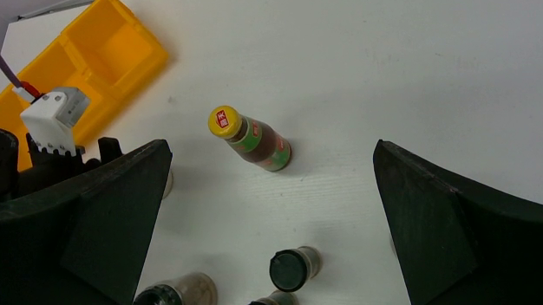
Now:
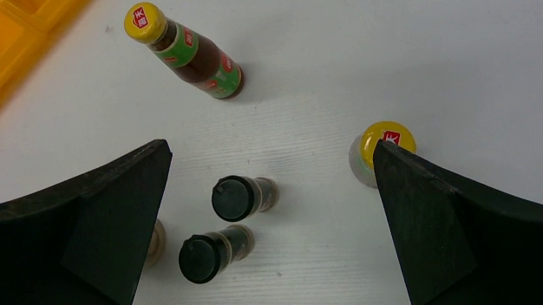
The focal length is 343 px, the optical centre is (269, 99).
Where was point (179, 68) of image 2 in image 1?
[245, 153]
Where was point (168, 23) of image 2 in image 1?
[242, 121]
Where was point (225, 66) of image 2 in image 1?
[279, 147]
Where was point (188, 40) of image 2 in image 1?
[255, 132]
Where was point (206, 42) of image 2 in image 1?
[266, 128]
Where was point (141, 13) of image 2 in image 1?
[223, 115]
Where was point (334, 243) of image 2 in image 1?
out of view
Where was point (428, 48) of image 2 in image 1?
[458, 136]
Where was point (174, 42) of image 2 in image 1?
[245, 135]
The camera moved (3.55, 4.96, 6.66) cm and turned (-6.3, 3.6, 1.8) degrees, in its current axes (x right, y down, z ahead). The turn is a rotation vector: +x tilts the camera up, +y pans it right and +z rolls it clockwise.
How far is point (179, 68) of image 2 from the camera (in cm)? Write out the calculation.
Same point in image 1: (245, 153)
Lens distortion: small
Without the rotation = (245, 153) rotated by (6.3, -3.6, -1.8) degrees = (225, 116)
Parallax in y = 116 - 68 = 48 px
Pixels from centre = 116 - 99 = 17 px
Depth = (focal length · move down - pixels from centre · move ahead) / parallax = (343 · 4.96 - 17 · 6.66) / 48 = (1701.28 - 113.22) / 48 = 1588.06 / 48 = 33.1 cm
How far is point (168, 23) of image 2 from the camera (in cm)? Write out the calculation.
Same point in image 1: (242, 121)
Lens distortion: small
Without the rotation = (242, 121) rotated by (6.3, -3.6, -1.8) degrees = (220, 84)
Parallax in y = 84 - 23 = 61 px
Pixels from centre = 84 - 99 = -15 px
Depth = (focal length · move down - pixels from centre · move ahead) / parallax = (343 · 4.96 - (-15) · 6.66) / 61 = (1701.28 - (-99.9)) / 61 = 1801.18 / 61 = 29.5 cm
